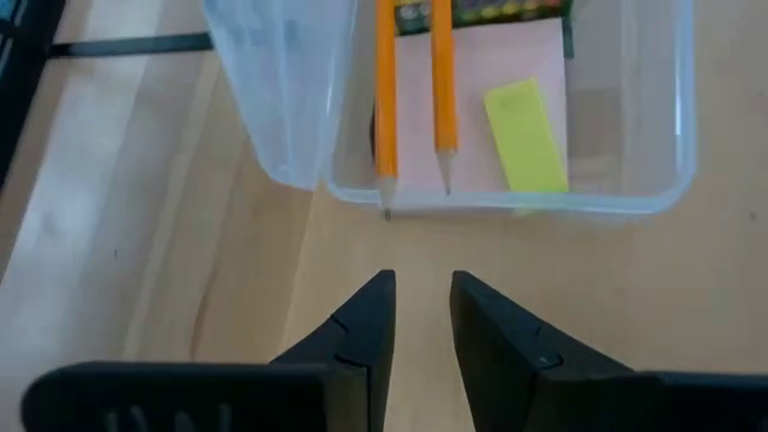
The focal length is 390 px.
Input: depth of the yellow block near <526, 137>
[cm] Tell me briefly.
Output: Measured from the camera, the yellow block near <526, 137> is 15.3 cm away.
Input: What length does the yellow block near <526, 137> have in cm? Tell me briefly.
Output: A ruler laid along the yellow block near <526, 137> would read about 4.6 cm.
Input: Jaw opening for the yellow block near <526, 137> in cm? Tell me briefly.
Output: The yellow block near <526, 137> measures 2.4 cm across.
